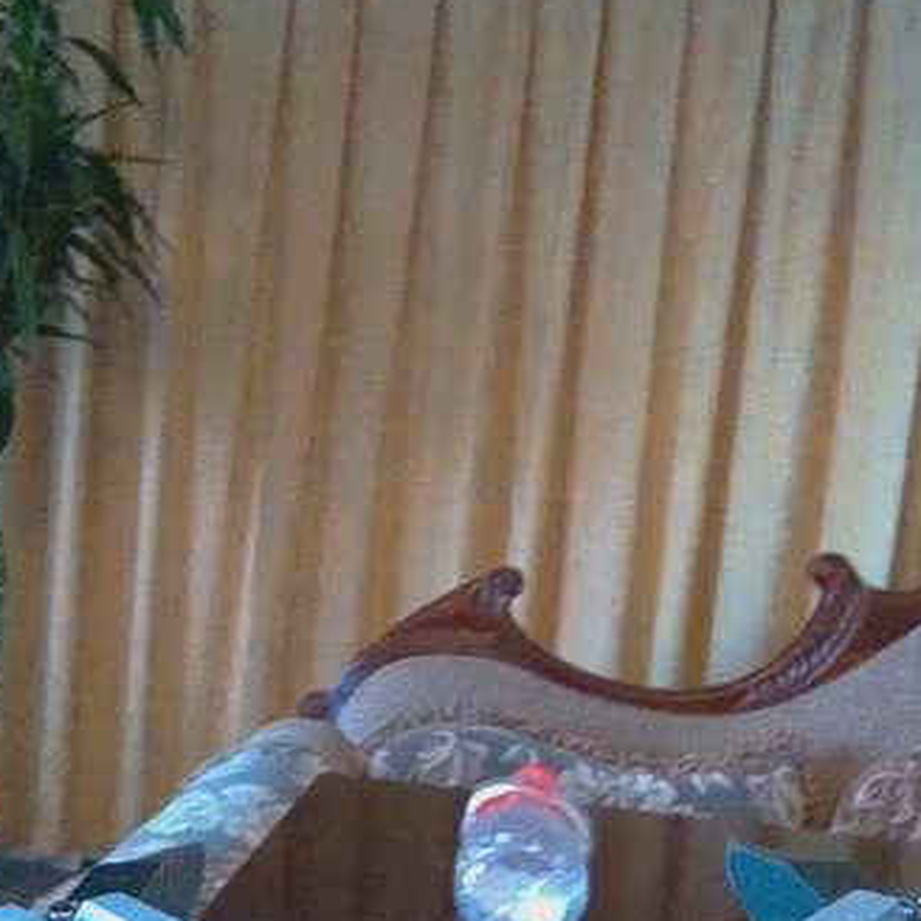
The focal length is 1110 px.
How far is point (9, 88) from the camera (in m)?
1.793
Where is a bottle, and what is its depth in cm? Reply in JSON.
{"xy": [525, 835], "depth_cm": 53.4}
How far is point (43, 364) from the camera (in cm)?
251.6
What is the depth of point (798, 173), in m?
2.358
